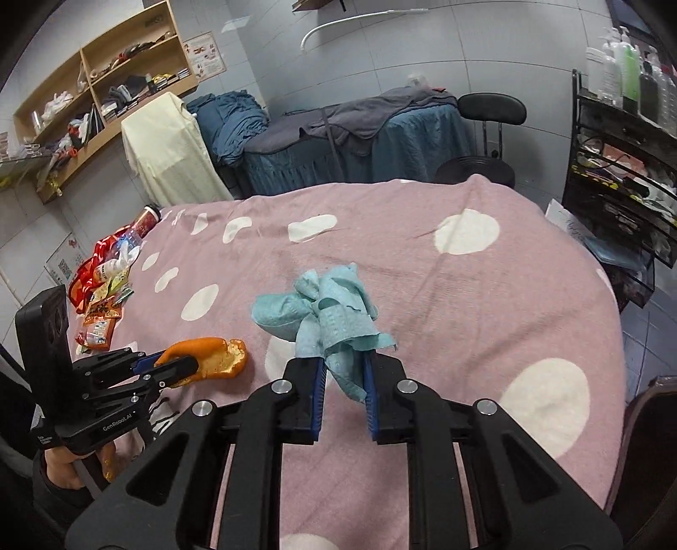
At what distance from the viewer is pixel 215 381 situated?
0.212m

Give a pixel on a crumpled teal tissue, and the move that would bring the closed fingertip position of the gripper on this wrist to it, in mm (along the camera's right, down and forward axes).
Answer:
(328,313), offset (-7, -21, -32)

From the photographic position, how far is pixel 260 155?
1.338m

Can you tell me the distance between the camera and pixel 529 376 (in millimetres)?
123

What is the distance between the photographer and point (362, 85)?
1.334 meters

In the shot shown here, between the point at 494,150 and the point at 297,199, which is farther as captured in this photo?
the point at 494,150

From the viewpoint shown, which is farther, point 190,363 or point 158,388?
point 190,363

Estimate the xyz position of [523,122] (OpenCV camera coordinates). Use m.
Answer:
(0.704, -0.589, 0.705)

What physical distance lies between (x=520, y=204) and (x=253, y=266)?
0.334 metres

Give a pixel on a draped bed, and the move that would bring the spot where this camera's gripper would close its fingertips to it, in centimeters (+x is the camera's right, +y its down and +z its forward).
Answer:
(360, 131), offset (5.3, -48.3, 60.8)

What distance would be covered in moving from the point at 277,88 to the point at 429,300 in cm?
266.6

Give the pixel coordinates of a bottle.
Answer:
[114, 271]

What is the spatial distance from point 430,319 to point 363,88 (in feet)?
5.505

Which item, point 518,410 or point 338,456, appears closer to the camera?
point 518,410

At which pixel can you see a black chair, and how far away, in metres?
(491, 110), 0.786 metres

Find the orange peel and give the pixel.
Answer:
(216, 356)

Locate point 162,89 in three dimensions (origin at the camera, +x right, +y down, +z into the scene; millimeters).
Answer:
(-1245, -1267, 1113)

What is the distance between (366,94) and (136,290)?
1609mm

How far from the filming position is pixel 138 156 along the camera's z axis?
1.021 metres

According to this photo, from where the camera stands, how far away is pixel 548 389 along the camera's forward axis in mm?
112

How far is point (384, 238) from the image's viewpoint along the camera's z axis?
0.864ft

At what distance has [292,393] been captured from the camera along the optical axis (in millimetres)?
73
